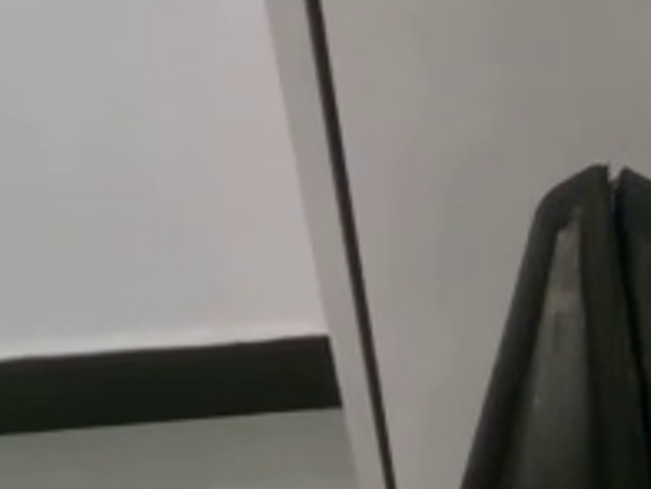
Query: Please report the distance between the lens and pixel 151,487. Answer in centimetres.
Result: 78.8
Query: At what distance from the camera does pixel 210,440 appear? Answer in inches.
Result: 31.8
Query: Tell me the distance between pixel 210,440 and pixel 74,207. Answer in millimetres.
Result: 207
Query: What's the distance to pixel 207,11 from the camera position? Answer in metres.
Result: 0.601
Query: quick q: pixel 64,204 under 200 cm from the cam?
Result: Yes
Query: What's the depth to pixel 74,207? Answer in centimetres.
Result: 70.0
